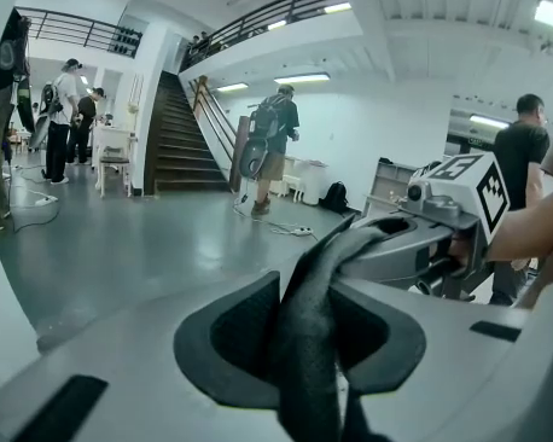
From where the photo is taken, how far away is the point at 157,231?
1.397 m

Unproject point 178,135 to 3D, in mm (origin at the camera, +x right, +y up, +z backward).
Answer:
(-1839, 1483, -2907)

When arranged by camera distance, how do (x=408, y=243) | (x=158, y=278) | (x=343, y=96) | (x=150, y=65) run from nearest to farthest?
(x=408, y=243), (x=158, y=278), (x=150, y=65), (x=343, y=96)

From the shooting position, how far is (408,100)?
6.708 feet

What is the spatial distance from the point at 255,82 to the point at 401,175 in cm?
398.5

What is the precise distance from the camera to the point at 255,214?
2.213m

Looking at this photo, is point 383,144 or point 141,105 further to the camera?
point 383,144

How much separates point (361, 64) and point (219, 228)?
3263mm

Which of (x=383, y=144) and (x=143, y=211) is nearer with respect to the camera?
(x=143, y=211)

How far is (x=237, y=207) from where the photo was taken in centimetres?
234.8

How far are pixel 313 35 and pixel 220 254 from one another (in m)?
2.855

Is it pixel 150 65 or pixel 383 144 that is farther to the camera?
pixel 383 144

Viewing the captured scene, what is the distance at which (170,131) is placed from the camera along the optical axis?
9.369 ft

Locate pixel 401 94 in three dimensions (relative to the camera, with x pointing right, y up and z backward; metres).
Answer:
(2.017, 1.982, -2.081)

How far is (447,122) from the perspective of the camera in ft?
5.830

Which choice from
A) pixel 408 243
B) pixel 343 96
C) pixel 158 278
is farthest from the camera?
pixel 343 96

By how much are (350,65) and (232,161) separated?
263.6cm

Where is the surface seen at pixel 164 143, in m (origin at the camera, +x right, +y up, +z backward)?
(-1.899, 1.223, -2.634)

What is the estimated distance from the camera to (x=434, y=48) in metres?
1.130

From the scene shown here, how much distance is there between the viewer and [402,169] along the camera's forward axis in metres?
2.309

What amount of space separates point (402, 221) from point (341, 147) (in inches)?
127.34

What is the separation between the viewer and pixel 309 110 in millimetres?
3178

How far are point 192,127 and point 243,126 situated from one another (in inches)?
57.79
